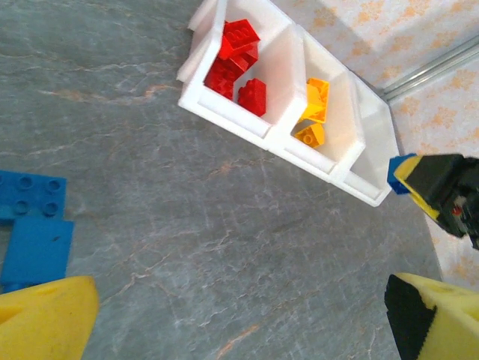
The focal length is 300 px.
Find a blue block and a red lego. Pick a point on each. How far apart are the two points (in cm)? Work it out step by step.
Blue block: pixel (40, 241), depth ≈ 17.7 cm
Red lego: pixel (251, 95), depth ≈ 36.3 cm
Gap across the image ≈ 19.8 cm
Depth gap = 36.3 - 17.7 = 18.6 cm
Total distance = √(gap across the image² + depth gap²) = √(19.8² + 18.6²) = 27.2 cm
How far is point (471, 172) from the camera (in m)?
0.281
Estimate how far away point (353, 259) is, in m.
0.435
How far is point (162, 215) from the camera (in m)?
0.268
